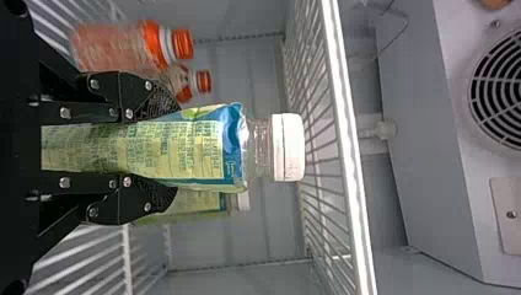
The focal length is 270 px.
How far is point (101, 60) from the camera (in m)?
0.302
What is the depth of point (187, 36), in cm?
31.8
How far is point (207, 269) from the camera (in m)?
0.506
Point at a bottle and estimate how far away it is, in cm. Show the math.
Position in the image: (138, 47)
Edges: (72, 51), (191, 43)
Span in pixels = √((191 - 72)² + (51 - 43)²) = 119 px
True span ≈ 13.0 cm
Depth = focal length · true span / span in pixels = 270 · 13.0 / 119 = 29.5 cm
